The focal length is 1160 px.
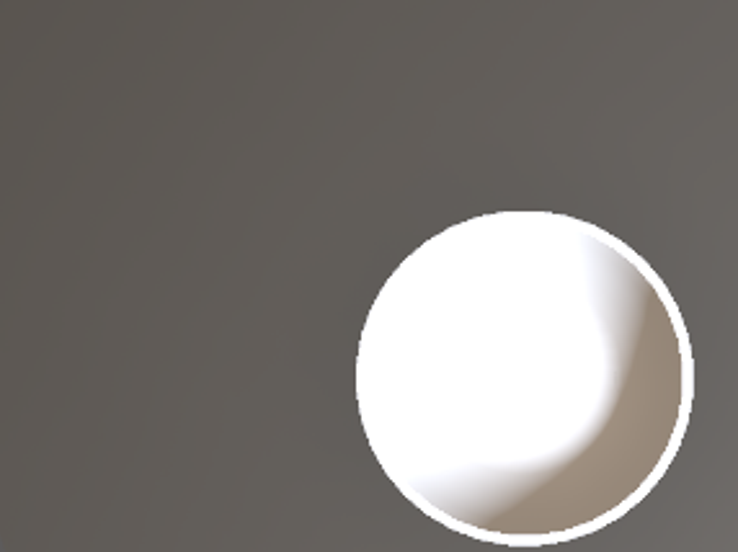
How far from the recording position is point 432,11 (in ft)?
1.254

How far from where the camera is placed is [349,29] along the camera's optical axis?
0.385 meters

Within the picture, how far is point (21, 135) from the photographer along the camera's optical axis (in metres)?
0.397

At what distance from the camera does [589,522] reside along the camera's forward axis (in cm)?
34.1

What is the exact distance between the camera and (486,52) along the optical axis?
379mm

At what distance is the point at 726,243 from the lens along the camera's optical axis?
36.8 centimetres

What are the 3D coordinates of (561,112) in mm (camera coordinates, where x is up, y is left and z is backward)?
(53, -62, -376)

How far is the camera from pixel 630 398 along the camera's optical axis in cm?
35.9

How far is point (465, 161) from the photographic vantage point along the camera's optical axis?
1.243ft

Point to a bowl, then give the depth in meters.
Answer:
(525, 377), 0.370 meters
